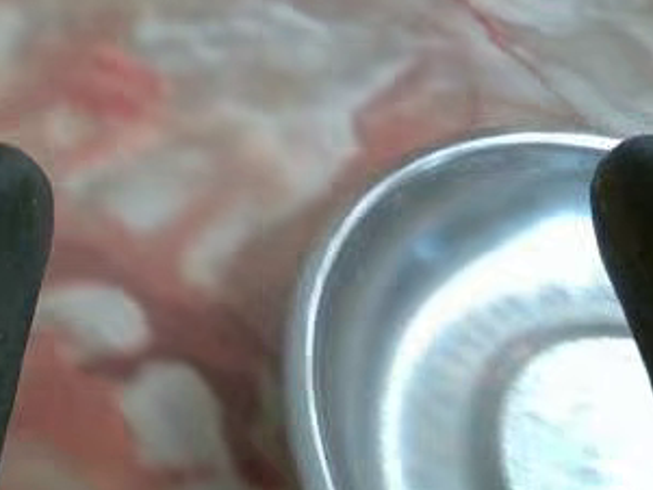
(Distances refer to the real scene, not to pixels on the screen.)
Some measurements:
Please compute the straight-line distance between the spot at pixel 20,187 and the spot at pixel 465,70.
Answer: 0.272 metres
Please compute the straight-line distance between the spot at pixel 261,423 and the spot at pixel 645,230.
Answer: 0.127 metres
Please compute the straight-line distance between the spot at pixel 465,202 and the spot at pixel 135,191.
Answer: 0.093 metres
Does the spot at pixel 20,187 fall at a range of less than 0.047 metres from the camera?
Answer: no
